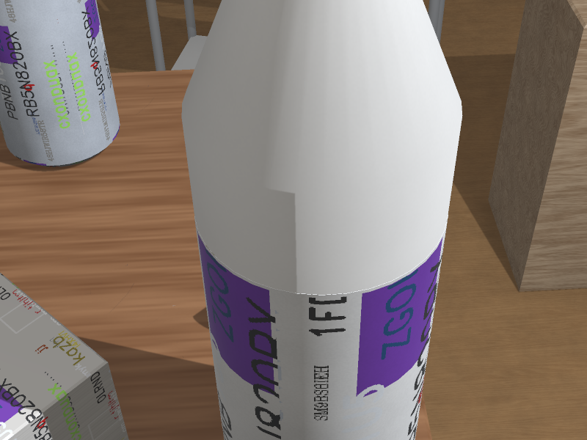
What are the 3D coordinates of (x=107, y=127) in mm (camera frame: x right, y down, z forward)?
(-111, -55, 505)

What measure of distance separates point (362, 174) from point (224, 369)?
10.4 cm

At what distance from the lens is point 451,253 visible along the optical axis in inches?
67.65

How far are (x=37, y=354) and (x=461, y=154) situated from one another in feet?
5.649

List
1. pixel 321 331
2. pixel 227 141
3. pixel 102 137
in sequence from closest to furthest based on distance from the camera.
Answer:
pixel 227 141
pixel 321 331
pixel 102 137

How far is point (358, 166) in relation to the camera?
20.2 centimetres

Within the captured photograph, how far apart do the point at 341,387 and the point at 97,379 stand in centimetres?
9.9

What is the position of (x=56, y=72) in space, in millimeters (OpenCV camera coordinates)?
(-128, -79, 458)

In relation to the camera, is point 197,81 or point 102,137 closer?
point 197,81

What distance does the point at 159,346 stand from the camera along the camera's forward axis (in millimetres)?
406

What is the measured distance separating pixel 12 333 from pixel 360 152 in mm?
177

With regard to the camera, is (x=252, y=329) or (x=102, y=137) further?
(x=102, y=137)

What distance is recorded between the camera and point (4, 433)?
0.285m

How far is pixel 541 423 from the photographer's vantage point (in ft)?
4.669

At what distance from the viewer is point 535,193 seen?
4.942ft

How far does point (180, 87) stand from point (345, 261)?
1.216 ft

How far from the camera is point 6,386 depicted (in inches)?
11.77

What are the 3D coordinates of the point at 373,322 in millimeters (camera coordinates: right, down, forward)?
(23, 29, 240)

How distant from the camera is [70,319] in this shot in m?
0.419

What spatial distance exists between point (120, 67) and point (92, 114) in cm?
181.6

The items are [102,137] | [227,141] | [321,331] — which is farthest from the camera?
[102,137]

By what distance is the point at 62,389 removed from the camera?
29.8 cm

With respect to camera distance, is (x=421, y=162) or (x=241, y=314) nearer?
(x=421, y=162)
